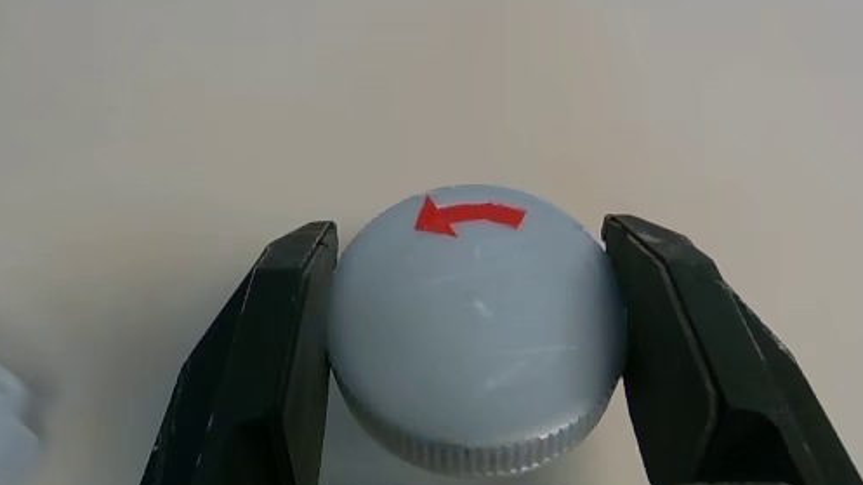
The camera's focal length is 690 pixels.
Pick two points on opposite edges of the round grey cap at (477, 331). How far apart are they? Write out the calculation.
Real span ≈ 4.9 cm
Edge pixels: (477, 186), (477, 475)
Span in the image = 475 - 186 = 289 px
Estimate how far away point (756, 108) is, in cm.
19.0
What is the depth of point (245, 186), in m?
0.192
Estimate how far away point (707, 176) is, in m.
0.177
